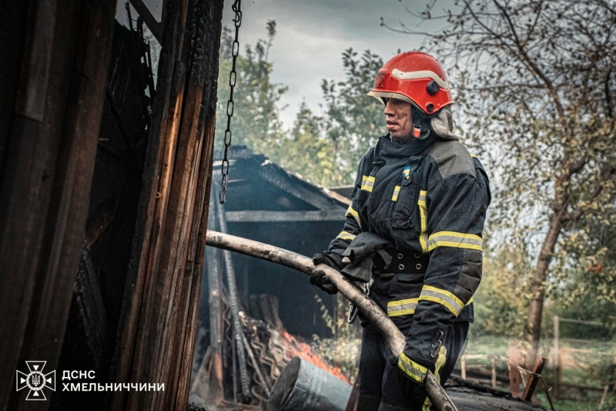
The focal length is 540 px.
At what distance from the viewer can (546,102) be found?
29.2ft

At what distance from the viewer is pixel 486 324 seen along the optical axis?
58.5ft

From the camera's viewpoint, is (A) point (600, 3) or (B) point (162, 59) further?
(A) point (600, 3)

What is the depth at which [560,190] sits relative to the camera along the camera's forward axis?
346 inches

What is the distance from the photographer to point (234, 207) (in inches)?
359

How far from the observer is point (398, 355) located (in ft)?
9.16

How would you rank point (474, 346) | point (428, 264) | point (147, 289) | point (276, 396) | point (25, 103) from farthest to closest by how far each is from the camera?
point (474, 346) → point (276, 396) → point (428, 264) → point (147, 289) → point (25, 103)

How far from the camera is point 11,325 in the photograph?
1750 mm

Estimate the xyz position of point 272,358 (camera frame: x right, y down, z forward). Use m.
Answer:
(-0.54, 2.32, 8.17)

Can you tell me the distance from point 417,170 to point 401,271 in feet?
1.95

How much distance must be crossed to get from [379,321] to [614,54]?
7647mm

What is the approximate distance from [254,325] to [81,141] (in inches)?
271

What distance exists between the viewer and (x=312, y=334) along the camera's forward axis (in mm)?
9625

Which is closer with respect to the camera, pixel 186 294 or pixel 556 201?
pixel 186 294

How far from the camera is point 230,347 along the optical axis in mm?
8125

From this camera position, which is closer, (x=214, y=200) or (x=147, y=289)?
(x=147, y=289)

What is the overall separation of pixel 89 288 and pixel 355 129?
49.4 feet

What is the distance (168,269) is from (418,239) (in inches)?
54.2

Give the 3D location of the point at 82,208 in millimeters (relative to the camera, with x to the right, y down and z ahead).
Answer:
(-849, 12, 2027)

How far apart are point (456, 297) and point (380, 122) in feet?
46.1

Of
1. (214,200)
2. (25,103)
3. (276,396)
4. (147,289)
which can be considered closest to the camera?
(25,103)

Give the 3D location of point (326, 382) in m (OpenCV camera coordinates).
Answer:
(0.20, 1.85, 5.64)

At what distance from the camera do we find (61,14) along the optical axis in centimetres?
186
